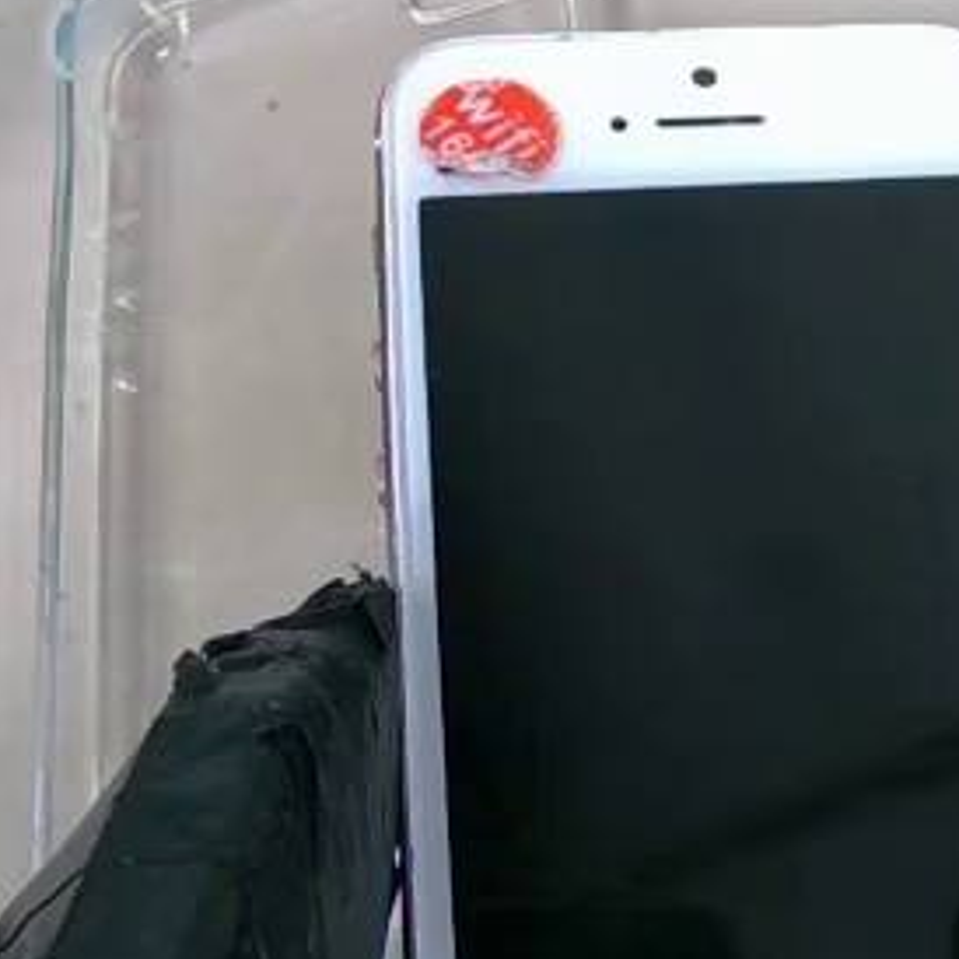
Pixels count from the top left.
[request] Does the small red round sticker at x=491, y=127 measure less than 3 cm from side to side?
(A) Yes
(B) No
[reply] A
